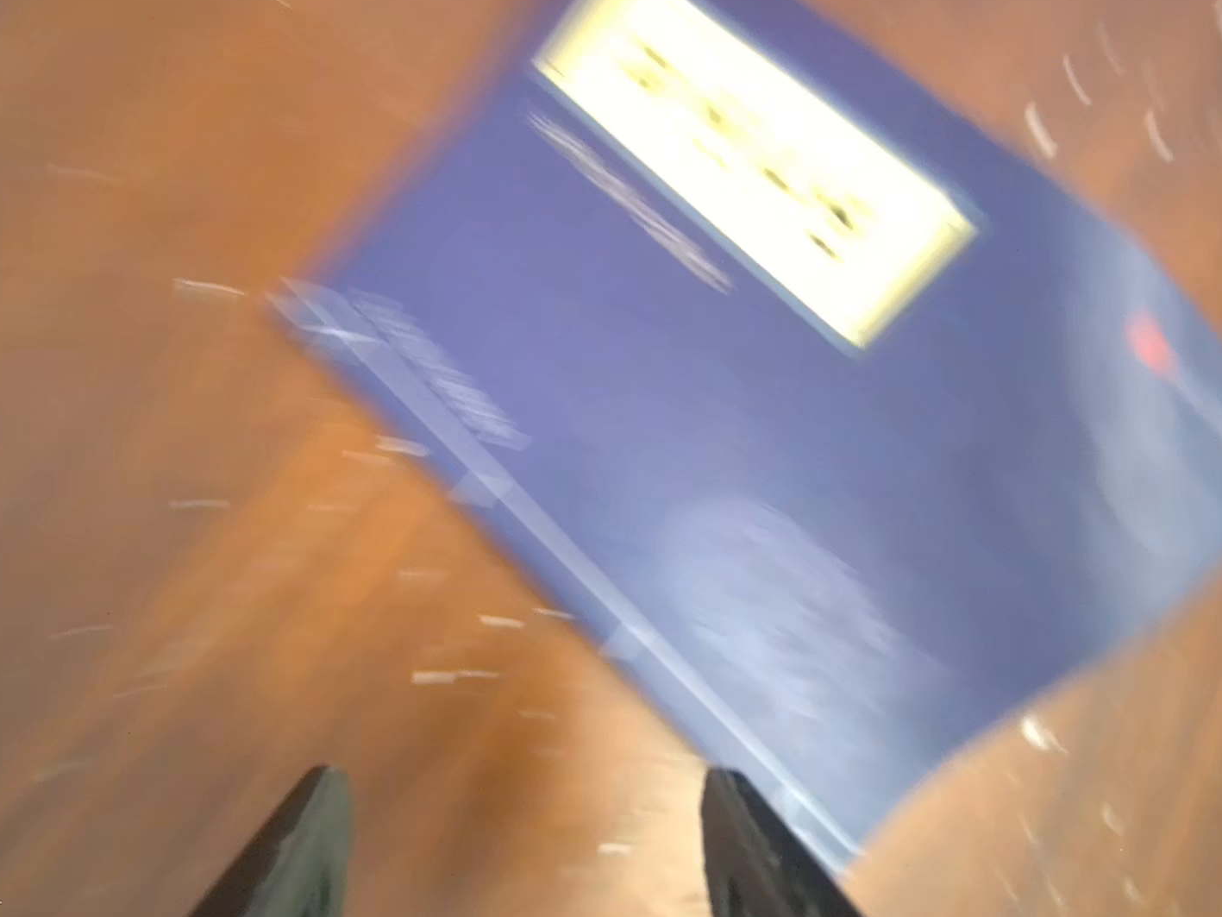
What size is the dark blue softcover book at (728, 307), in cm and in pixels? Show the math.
Physical size: about 21.3 cm
Edge pixels: (500, 79), (1084, 663)
Size in the image = sqrt((1084 - 500)^2 + (663 - 79)^2) = 826 px
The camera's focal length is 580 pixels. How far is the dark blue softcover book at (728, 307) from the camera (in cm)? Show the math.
Depth = focal length * physical size / size in the image = 580 * 21.3 / 826 = 15.0 cm
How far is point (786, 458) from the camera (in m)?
0.151
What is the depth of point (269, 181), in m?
0.160
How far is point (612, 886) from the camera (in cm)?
13.4
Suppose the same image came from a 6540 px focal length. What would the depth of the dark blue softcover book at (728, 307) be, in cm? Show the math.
Depth = focal length * physical size / size in the image = 6540 * 21.3 / 826 = 168.6 cm
